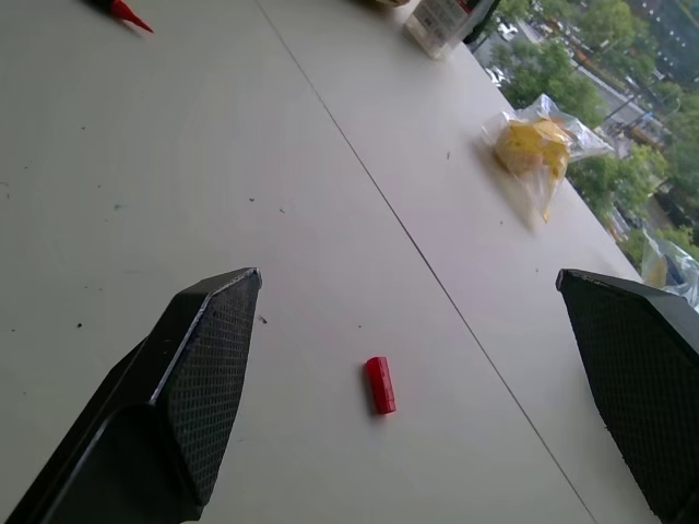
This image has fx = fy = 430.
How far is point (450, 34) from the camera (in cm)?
51.1
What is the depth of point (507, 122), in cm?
47.3
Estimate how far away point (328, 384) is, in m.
0.204
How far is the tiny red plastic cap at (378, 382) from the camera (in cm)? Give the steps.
Actual span ~ 2.8 cm
Edge pixels: (374, 357), (385, 414)
Span in pixels = sqrt((385 - 374)**2 + (414 - 357)**2) = 58 px
Depth = focal length * actual span / span in pixels = 430 * 2.8 / 58 = 20.8 cm
